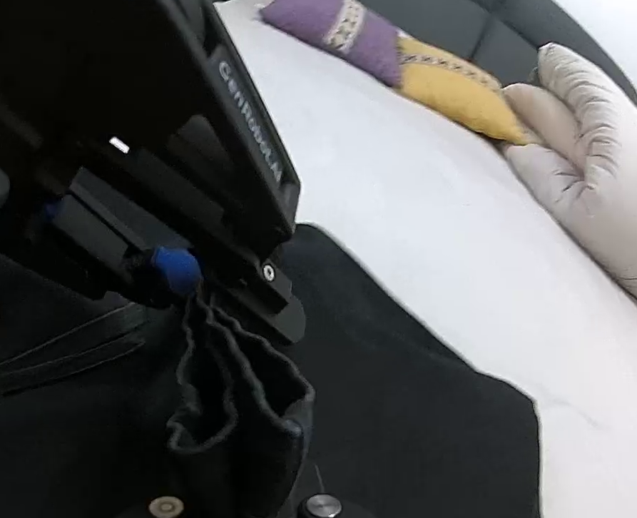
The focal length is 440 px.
Q: Range to the yellow pillow at pixel 451,92? Reply in plain English.
A: The yellow pillow at pixel 451,92 lies at roughly 1.181 m from the camera.
Q: Can you tell how far point 501,23 is from the camera? Reply in plain English.
A: The estimated depth of point 501,23 from the camera is 1.947 m.
Q: distance the yellow pillow at pixel 451,92 and the purple pillow at pixel 337,28
Reply in plain English.
A: Between the yellow pillow at pixel 451,92 and the purple pillow at pixel 337,28, the distance is 0.363 m.
Q: does the purple pillow at pixel 337,28 sit further than 0.5 m away from the lens
True or false?
A: true
